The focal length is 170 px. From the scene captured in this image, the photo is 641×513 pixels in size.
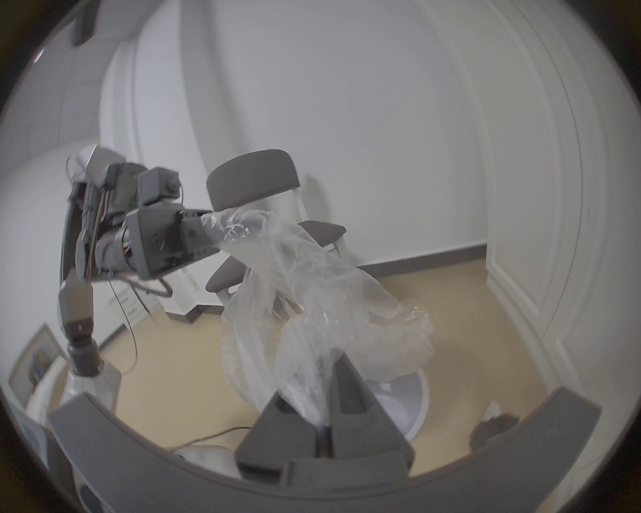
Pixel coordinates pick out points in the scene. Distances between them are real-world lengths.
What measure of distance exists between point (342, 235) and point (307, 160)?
0.543 meters

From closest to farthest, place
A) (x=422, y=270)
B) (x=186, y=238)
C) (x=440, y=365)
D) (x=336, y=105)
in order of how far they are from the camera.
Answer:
(x=186, y=238), (x=440, y=365), (x=336, y=105), (x=422, y=270)

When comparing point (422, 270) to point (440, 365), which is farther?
point (422, 270)

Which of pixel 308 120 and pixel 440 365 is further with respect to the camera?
pixel 308 120

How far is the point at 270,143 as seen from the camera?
30.49 inches

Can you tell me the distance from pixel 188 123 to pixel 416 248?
126.8 cm

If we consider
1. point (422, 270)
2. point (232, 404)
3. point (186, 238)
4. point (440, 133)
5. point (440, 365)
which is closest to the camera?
point (186, 238)

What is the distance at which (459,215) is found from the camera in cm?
67.0

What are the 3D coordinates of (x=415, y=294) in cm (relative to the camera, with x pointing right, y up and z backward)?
(43.4, -16.9, -72.1)

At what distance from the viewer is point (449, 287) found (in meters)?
0.665

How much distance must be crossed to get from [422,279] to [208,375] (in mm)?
1150

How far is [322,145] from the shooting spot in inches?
28.34

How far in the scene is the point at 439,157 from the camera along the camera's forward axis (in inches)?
23.24

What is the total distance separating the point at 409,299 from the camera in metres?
0.704

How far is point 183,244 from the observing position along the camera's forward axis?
115mm

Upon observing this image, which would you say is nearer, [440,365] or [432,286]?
[440,365]

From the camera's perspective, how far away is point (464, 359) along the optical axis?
377 mm

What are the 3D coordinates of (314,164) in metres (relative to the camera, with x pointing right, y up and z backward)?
(-0.030, 0.451, -0.771)

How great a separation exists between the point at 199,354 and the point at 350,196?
3.928 ft

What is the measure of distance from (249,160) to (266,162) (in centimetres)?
7.4

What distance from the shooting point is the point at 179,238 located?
11.3cm

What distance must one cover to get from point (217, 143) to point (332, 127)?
1.851 feet

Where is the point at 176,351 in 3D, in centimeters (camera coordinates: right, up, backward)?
(-97.1, -62.9, -86.0)
